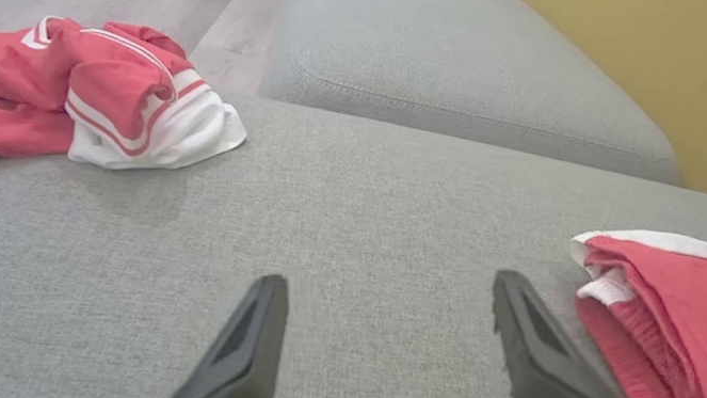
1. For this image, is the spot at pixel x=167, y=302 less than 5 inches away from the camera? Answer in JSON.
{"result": false}
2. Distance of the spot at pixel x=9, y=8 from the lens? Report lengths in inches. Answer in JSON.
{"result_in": 57.3}
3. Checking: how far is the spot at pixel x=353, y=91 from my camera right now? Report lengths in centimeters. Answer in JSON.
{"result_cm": 60.9}
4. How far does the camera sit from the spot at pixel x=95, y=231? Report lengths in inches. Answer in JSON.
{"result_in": 10.0}
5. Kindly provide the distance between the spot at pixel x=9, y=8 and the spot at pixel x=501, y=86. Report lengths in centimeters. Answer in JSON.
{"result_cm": 140.1}
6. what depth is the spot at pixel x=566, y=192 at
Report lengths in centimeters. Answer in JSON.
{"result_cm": 39.4}
